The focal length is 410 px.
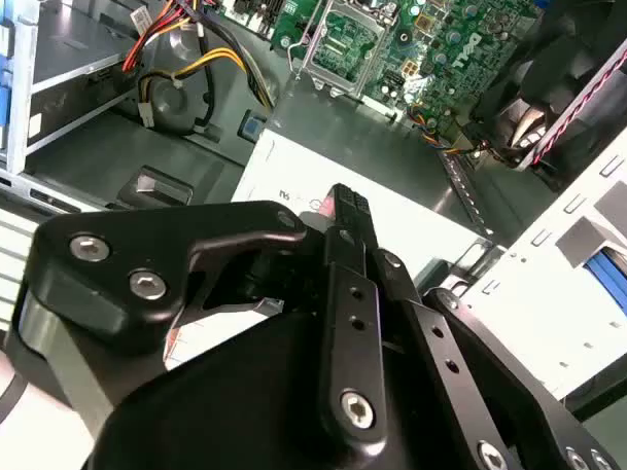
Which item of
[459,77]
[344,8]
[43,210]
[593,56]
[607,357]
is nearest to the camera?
[593,56]

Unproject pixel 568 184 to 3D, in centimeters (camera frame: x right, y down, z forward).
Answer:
(12.1, -2.4, 18.9)

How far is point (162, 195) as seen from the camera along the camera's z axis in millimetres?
225

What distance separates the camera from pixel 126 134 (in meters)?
0.32

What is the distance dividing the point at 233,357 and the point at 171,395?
0.54 inches

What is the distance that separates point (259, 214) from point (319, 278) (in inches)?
0.93

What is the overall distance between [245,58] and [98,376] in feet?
0.92

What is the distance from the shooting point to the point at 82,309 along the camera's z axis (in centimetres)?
6.7

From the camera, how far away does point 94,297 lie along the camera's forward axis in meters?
0.07

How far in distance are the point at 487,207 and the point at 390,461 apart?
230 mm

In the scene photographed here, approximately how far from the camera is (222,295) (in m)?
0.10

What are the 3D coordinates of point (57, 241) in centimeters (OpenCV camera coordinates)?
(-4.4, 0.1, 7.0)

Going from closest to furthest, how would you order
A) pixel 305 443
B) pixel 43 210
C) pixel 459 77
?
pixel 305 443
pixel 43 210
pixel 459 77

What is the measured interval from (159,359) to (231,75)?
0.990ft

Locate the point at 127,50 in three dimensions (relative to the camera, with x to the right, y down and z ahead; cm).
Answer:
(-13.2, -13.1, 28.9)

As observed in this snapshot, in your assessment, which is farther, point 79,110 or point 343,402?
point 79,110

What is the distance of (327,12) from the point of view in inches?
11.15

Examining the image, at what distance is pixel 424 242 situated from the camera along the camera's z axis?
0.742ft

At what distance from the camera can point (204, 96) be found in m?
0.34

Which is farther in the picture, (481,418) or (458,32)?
(458,32)

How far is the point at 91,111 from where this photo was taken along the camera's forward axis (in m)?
0.27

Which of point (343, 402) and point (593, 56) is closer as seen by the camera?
point (343, 402)

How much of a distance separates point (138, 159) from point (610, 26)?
0.976 ft
